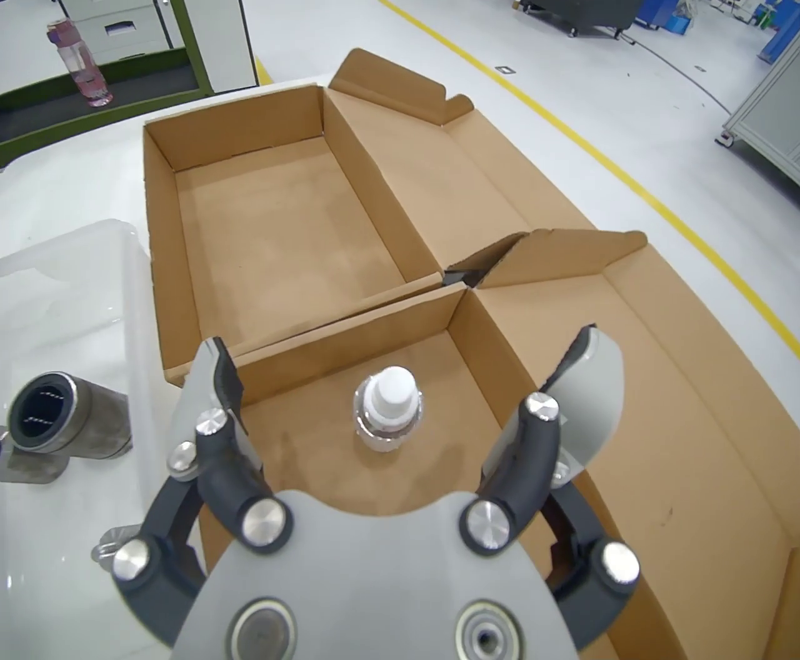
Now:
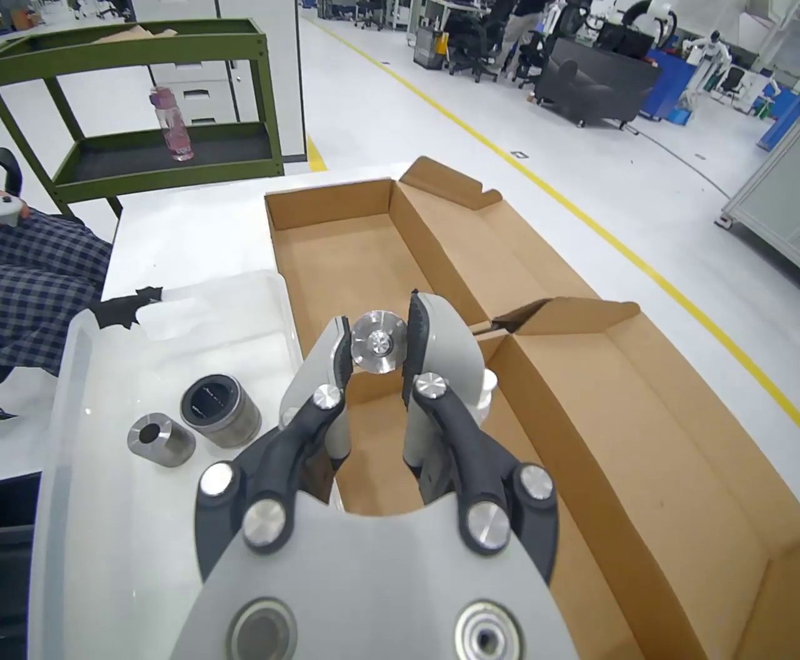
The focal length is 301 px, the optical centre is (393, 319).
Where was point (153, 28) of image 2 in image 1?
out of view
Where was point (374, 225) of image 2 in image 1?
[305, 154]
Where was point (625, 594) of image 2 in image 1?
[617, 616]
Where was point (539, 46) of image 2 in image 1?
out of view
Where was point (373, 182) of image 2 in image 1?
[292, 92]
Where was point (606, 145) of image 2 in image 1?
[600, 56]
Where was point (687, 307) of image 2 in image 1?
[685, 235]
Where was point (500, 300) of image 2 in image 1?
[460, 240]
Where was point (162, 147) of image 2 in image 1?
[77, 94]
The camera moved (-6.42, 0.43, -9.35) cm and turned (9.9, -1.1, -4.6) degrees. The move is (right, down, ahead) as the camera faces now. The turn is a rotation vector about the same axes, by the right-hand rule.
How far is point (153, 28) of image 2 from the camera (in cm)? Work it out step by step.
In image 1: out of view, so can't triangulate
Depth by eye ≈ 80.3 cm
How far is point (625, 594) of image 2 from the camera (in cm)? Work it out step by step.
In image 1: (617, 616)
Lens distortion: too large to triangulate
Depth by eye ≈ 23.5 cm
